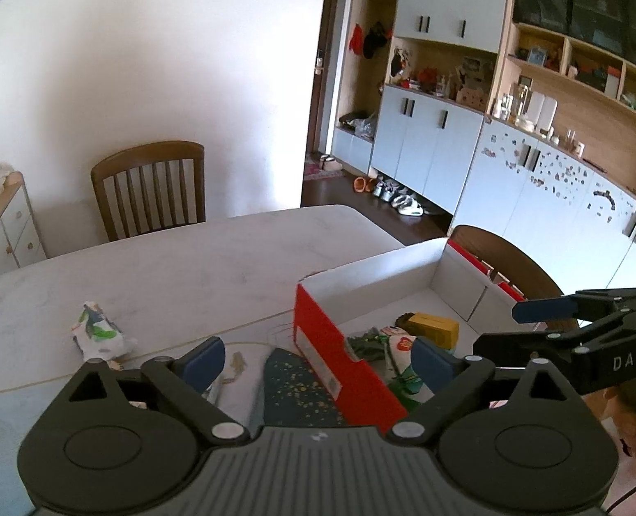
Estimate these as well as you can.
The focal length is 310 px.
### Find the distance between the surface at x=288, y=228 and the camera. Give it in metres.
It's 0.648 m away.

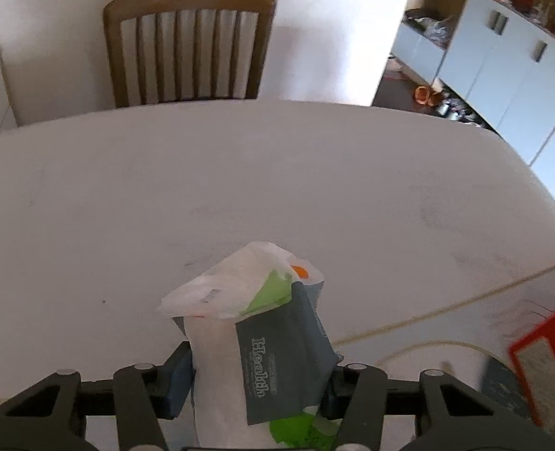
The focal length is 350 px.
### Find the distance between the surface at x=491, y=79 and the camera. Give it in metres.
It's 1.879 m away.

